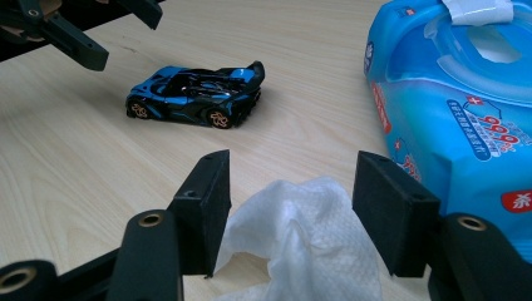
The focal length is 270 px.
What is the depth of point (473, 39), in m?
0.172
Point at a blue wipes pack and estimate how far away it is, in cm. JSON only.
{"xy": [448, 70], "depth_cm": 15.3}
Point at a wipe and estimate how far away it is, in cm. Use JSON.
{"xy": [464, 15], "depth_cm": 18.2}
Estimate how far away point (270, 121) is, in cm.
24.8
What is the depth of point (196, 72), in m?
0.267
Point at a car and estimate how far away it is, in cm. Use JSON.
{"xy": [203, 97], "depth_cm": 23.8}
